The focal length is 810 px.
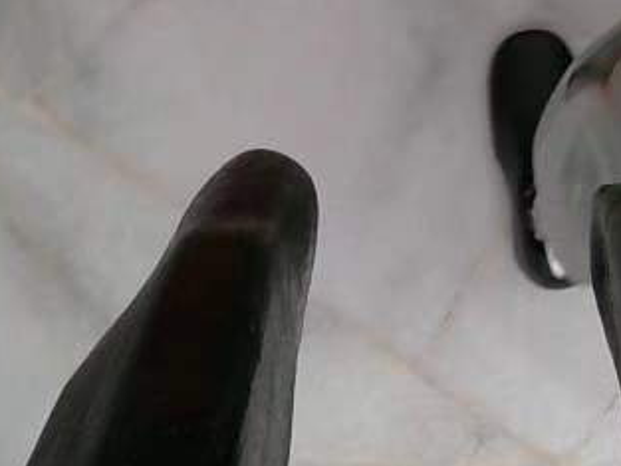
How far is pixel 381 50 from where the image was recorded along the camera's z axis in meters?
0.617

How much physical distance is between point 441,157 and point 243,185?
21.63 inches

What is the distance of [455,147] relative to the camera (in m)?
0.622

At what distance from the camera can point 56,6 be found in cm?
65.7

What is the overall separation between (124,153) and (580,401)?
0.418 m

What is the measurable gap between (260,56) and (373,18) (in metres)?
0.094

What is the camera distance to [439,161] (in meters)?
0.627

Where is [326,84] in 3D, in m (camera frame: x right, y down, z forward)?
(0.013, -0.117, 0.631)

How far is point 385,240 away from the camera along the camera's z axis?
2.125ft

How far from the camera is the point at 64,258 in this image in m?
0.706

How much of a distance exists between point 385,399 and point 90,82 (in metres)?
0.351

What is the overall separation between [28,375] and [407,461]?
0.331 metres

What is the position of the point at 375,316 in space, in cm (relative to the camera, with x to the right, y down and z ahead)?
(5.4, 6.6, 65.9)

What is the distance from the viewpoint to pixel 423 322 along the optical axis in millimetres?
652

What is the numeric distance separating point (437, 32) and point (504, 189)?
5.22 inches

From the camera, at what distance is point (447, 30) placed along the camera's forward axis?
0.605m

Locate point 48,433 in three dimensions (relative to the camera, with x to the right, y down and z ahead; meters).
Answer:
(-0.020, 0.015, 0.067)

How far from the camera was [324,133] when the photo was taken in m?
0.640
